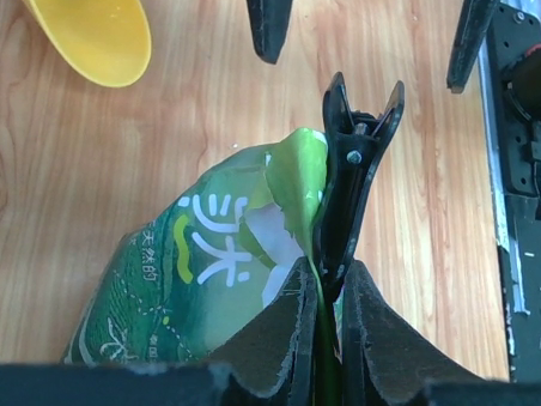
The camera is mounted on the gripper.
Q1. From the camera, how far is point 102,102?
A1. 32.9 cm

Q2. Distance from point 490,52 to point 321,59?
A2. 18.9 cm

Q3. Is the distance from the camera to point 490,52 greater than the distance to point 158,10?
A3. yes

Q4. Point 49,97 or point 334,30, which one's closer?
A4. point 49,97

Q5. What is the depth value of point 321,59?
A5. 40.1 cm

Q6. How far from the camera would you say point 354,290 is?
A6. 11.3 cm

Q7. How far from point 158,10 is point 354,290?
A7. 30.4 cm

